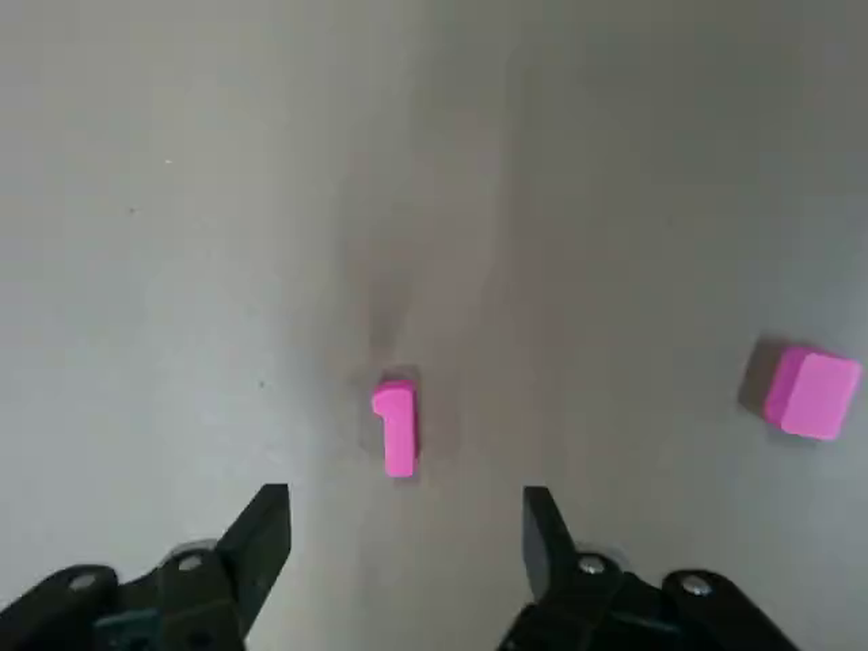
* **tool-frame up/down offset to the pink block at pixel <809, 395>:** 2.1 centimeters up
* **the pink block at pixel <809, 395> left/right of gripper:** right
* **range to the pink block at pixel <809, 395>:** 20.0 centimeters
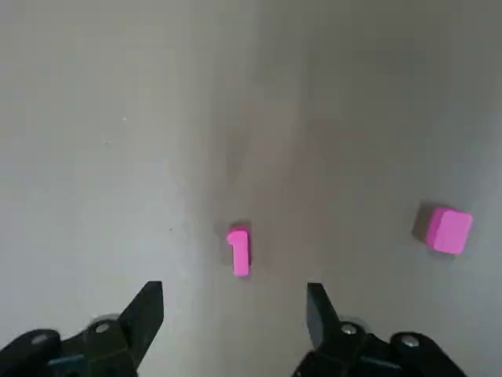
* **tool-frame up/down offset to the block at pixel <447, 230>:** 1.3 centimeters up
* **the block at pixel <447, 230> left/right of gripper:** right
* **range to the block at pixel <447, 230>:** 23.0 centimeters
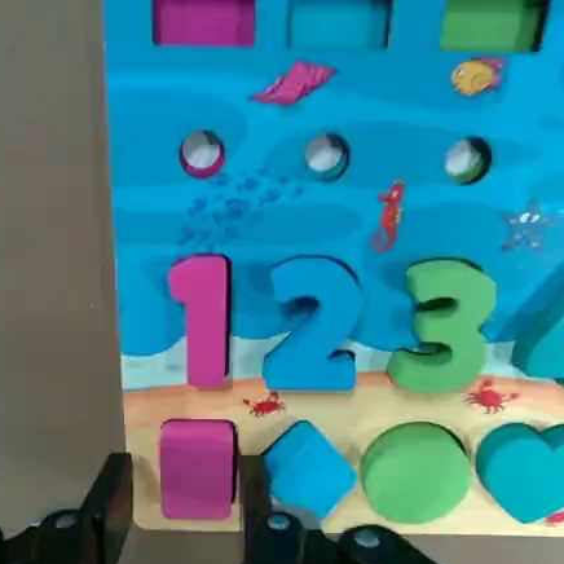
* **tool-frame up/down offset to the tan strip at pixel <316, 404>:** 2.5 centimeters up
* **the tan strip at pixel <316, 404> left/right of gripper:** right
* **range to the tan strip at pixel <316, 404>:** 15.1 centimeters
